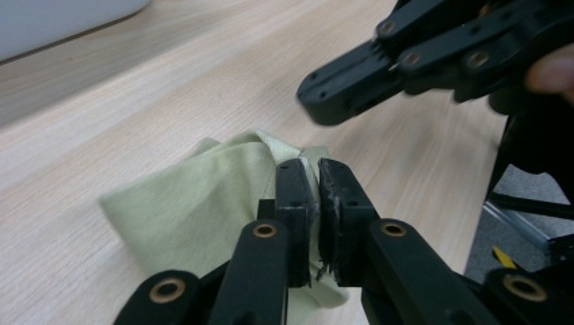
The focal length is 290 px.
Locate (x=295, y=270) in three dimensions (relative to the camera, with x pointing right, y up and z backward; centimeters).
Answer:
(0.2, -2.8, -7.6)

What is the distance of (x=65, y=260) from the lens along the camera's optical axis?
10.9 centimetres

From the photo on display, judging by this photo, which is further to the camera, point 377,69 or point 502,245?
point 502,245

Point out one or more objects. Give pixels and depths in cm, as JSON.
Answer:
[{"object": "cloth", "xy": [203, 194], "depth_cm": 9.8}]

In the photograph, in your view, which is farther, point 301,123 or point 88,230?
point 301,123

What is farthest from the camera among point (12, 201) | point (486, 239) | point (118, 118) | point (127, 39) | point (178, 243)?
point (486, 239)

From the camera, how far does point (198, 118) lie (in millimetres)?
160

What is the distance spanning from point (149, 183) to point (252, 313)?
66 millimetres

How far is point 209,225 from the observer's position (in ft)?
0.319

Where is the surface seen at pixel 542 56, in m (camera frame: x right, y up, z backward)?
(0.091, 0.038, -0.105)

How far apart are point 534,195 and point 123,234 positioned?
157.5 centimetres

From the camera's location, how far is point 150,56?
16.9cm

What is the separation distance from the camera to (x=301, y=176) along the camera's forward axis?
0.312 ft

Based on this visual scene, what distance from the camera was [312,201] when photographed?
0.290 feet

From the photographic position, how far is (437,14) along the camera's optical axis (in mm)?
122

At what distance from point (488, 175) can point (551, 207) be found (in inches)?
48.02

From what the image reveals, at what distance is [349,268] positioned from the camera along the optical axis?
0.244ft

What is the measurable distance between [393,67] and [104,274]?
0.458 ft
